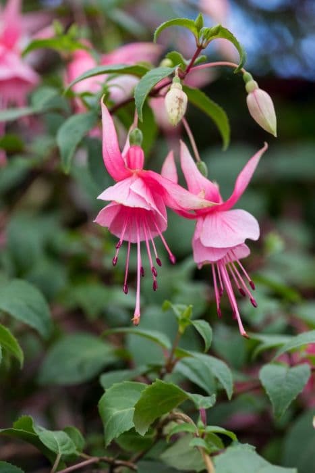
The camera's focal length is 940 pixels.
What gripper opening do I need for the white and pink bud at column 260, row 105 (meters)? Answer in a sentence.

A gripper closing on the white and pink bud at column 260, row 105 needs an opening of about 0.008 m.

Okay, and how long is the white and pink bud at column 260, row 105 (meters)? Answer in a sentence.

The overall length of the white and pink bud at column 260, row 105 works out to 0.022 m.

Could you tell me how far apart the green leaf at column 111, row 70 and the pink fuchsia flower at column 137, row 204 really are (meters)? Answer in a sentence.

The distance separating the green leaf at column 111, row 70 and the pink fuchsia flower at column 137, row 204 is roughly 0.059 m.

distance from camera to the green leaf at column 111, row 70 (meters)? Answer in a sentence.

The estimated depth of the green leaf at column 111, row 70 from the camera is 0.322 m.

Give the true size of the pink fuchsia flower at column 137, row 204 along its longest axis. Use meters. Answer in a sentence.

The span of the pink fuchsia flower at column 137, row 204 along its longest direction is 0.069 m.

